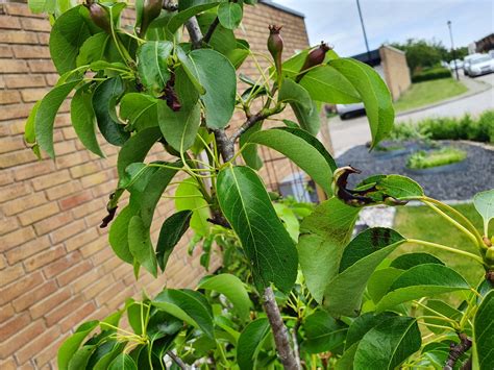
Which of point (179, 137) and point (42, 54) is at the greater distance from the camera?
point (42, 54)
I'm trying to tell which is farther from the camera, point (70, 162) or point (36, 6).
point (70, 162)
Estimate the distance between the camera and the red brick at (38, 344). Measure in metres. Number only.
2.26
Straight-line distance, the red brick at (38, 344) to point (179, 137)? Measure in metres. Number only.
1.21
